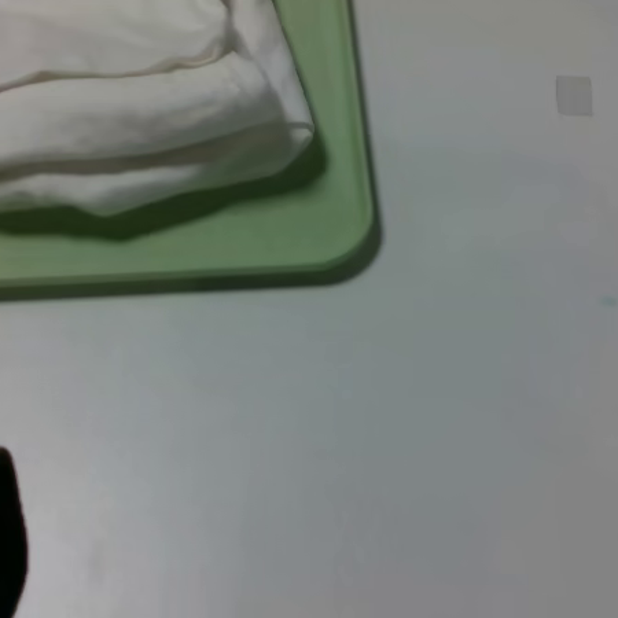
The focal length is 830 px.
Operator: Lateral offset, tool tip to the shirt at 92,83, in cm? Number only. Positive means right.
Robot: -11.1
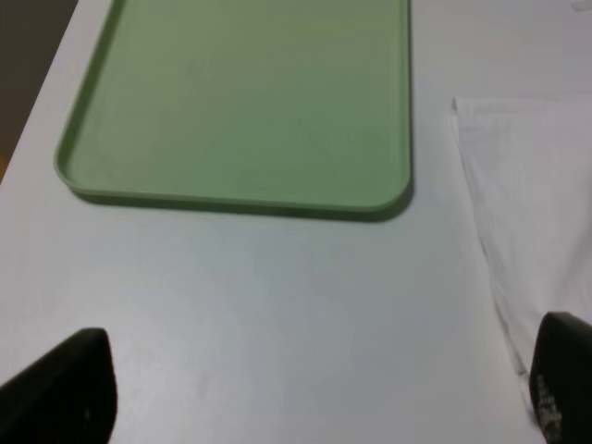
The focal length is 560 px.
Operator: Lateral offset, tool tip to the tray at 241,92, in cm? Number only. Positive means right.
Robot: -4.4
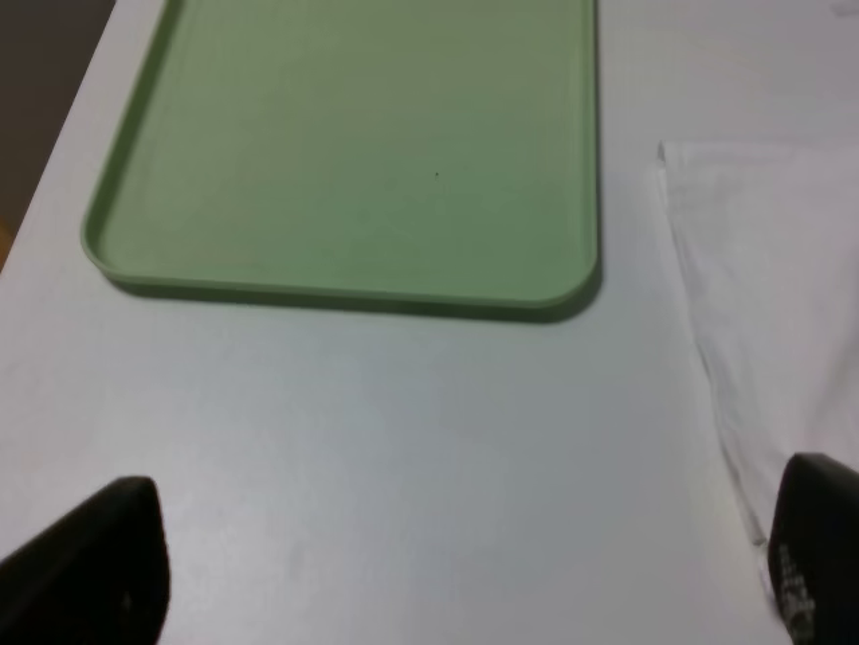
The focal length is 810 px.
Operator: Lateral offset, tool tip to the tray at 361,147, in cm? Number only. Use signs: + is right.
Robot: -3.9
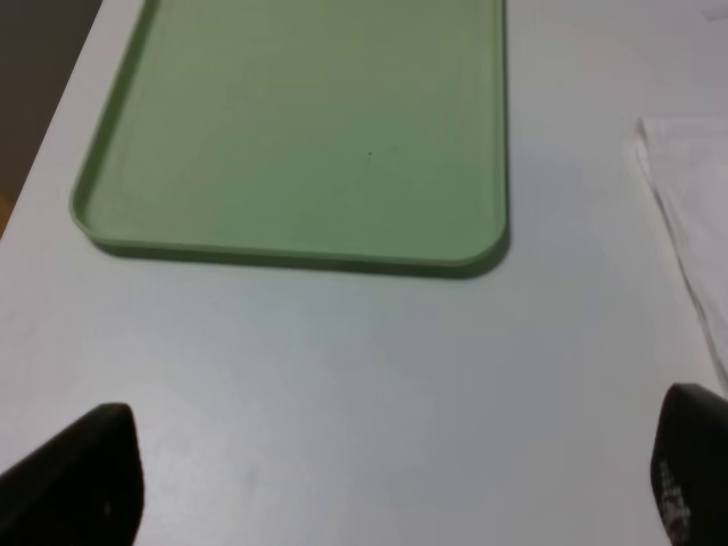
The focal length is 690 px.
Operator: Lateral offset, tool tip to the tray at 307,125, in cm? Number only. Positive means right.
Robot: -3.8
